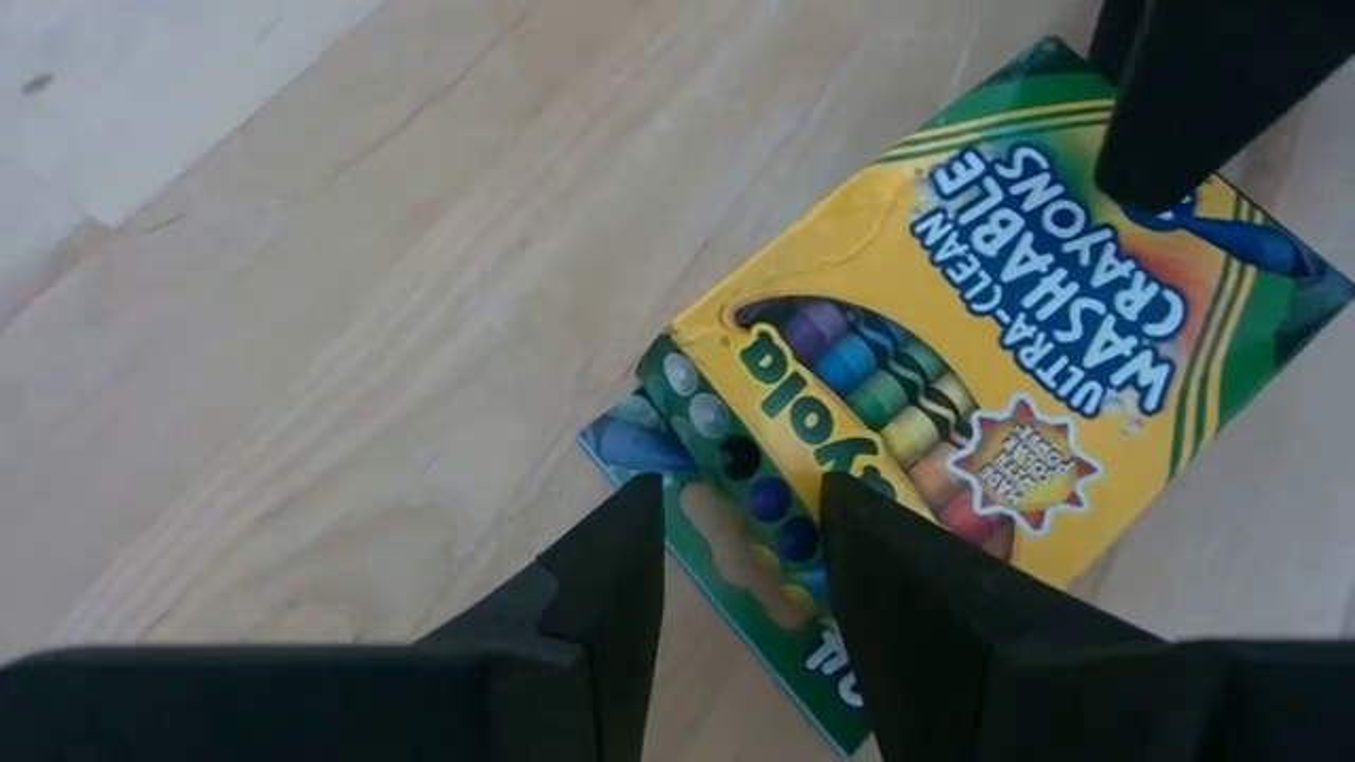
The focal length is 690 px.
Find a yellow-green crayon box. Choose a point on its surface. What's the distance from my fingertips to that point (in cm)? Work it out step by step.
Where the fingertips would meet: pixel (746, 507), depth ≈ 11.0 cm
Yellow-green crayon box: pixel (996, 339), depth ≈ 11.8 cm
Forward = object depth − fingertip depth = 11.8 − 11.0 = 0.8 cm
Right of the fingertips ≈ 4.4 cm
Down from the fingertips ≈ -2.7 cm
Straight-line distance = √(forward² + right² + down²) = √(0.8² + 4.4² + (-2.7)²) = 5.2 cm
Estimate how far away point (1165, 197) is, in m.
0.116
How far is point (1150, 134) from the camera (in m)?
0.106
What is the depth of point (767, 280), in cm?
11.9
